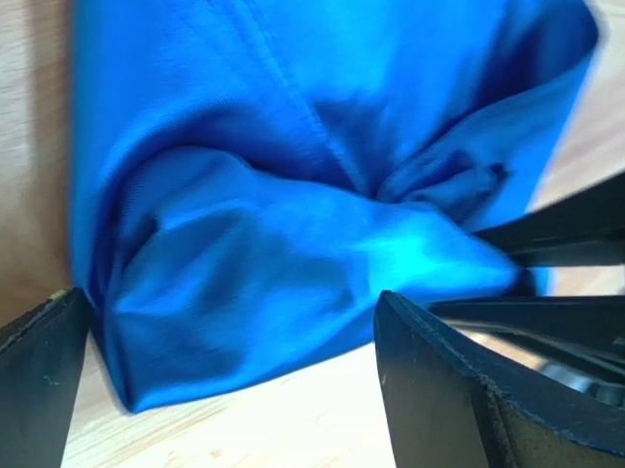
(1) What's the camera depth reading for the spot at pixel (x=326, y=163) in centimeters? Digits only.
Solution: 19.6
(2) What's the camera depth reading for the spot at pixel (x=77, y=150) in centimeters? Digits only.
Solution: 13.7
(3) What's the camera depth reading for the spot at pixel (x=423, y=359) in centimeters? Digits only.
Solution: 11.4
